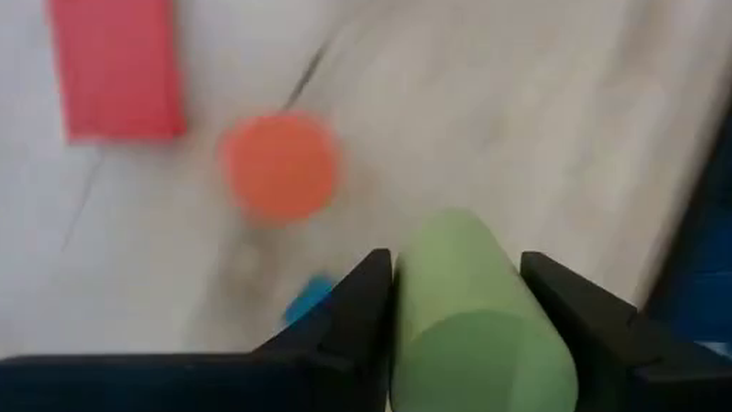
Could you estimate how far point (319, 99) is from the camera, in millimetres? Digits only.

183

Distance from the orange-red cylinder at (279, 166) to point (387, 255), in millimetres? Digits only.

40

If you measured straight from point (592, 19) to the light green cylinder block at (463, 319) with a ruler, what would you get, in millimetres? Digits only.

216

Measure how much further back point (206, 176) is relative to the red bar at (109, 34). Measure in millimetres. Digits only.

41

